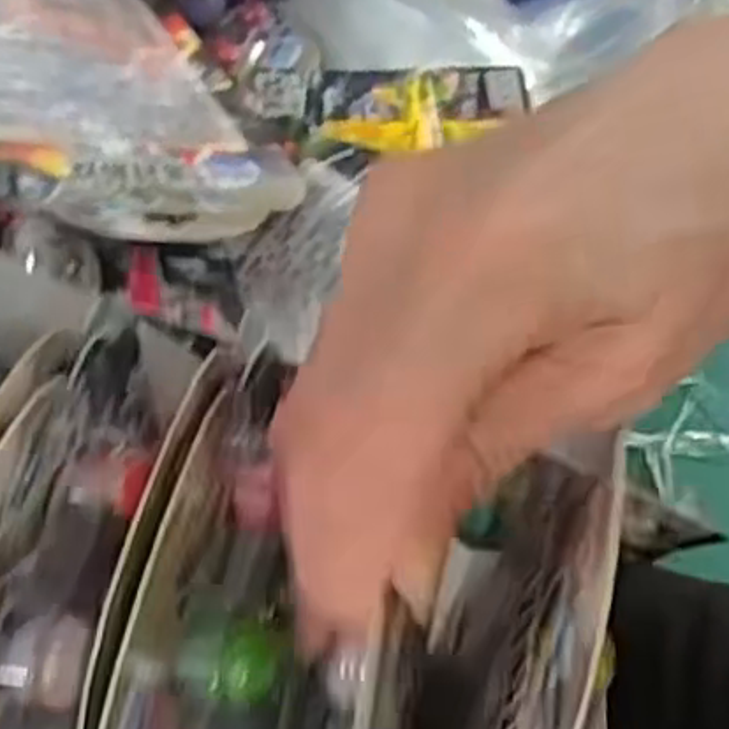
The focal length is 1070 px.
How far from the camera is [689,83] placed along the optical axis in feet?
0.630

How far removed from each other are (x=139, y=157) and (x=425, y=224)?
26.8 cm

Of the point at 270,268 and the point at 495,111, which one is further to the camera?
the point at 495,111

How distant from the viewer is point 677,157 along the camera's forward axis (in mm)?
183

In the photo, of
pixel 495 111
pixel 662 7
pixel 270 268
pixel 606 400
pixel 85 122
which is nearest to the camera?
pixel 606 400

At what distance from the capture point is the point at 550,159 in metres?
0.174

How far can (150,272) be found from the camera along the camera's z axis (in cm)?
42.8

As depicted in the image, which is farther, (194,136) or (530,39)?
(530,39)

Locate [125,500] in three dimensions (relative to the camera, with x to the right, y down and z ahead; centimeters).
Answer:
(-5.0, 2.9, 22.3)

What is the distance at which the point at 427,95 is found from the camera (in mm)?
546

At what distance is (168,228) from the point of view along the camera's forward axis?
38.6cm

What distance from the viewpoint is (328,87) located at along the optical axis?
1.766 feet

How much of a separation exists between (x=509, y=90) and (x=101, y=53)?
0.705ft

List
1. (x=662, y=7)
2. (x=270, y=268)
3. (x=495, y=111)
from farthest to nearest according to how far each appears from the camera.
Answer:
(x=662, y=7), (x=495, y=111), (x=270, y=268)

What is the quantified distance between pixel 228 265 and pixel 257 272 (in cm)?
1.3

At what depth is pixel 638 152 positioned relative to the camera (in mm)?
181

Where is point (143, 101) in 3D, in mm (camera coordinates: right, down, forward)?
(-93, -110, 445)

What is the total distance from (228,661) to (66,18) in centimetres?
35.9

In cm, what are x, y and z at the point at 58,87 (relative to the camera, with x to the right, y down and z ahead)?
(-12.3, -11.2, 42.5)

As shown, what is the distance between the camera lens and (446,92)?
0.550 meters

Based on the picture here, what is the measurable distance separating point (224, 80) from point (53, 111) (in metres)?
0.097

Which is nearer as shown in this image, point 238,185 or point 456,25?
point 238,185

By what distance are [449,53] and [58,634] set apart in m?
0.444
